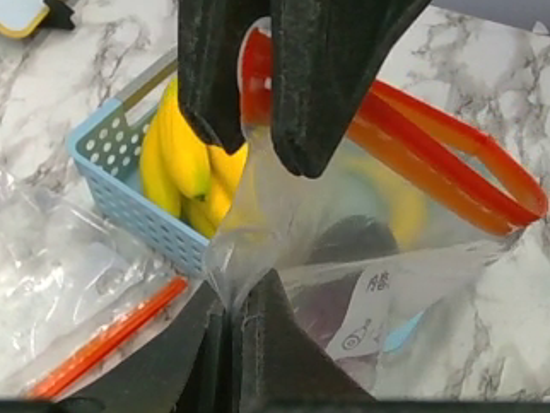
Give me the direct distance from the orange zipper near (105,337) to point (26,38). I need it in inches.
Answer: ~14.5 inches
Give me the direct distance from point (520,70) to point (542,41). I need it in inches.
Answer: ~2.3 inches
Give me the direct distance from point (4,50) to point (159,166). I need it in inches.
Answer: ~11.5 inches
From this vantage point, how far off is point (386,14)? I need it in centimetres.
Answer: ~11.2 centimetres
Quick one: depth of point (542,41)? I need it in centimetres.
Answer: ~74.2 centimetres
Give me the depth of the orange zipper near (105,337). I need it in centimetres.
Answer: ~50.4 centimetres
